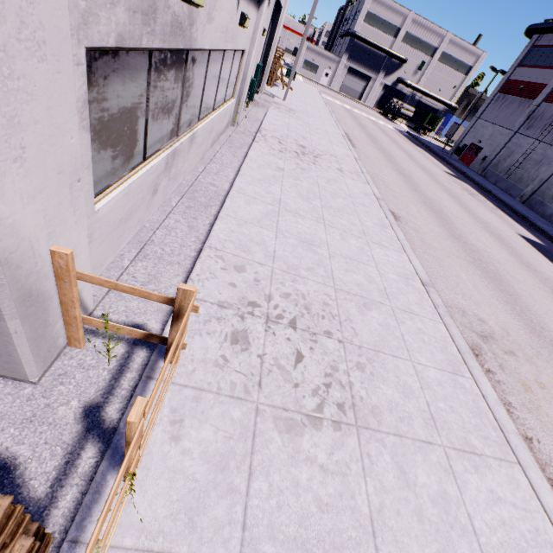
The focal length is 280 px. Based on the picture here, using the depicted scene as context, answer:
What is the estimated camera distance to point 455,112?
66125mm

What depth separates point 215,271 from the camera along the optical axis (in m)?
4.41

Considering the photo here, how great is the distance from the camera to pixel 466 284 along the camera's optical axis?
825 centimetres

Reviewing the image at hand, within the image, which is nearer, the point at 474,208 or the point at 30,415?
the point at 30,415

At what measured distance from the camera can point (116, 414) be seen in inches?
105

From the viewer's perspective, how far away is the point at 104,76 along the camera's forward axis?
8.84 ft

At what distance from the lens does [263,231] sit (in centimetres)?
584

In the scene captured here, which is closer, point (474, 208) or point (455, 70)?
point (474, 208)

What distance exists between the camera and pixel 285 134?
12.9 m

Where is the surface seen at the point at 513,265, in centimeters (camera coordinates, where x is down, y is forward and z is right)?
(-45, 1142, 980)

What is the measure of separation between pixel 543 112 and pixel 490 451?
38.4 meters

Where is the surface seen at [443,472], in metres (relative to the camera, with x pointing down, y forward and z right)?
(2.32, 3.28, 1.98)

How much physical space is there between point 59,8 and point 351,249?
6.00 metres

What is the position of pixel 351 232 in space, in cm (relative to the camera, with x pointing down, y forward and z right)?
(-119, 742, 201)

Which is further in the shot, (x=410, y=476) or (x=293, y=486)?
(x=410, y=476)

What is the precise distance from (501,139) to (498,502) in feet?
134

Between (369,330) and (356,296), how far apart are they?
80 cm

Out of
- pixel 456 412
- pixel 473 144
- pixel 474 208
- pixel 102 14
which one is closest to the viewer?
pixel 102 14

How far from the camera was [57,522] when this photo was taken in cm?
205

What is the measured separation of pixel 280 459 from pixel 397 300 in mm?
4070

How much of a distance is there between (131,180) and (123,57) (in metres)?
1.37

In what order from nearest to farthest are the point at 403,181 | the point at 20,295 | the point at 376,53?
the point at 20,295, the point at 403,181, the point at 376,53

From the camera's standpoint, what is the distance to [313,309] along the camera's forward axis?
4.57 metres
